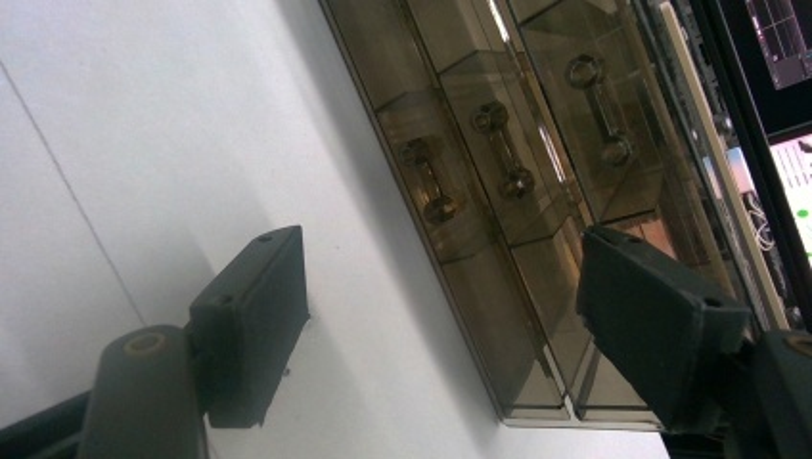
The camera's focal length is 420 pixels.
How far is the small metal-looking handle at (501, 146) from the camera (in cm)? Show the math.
Actual span: about 3.4 cm
Edge pixels: (485, 106), (522, 196)
Span in pixels = sqrt((522 - 485)^2 + (196 - 106)^2) = 97 px
Distance = focal length * actual span / span in pixels = 420 * 3.4 / 97 = 14.7 cm
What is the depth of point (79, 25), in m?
0.103
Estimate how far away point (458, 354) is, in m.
0.184
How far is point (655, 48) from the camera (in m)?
0.115
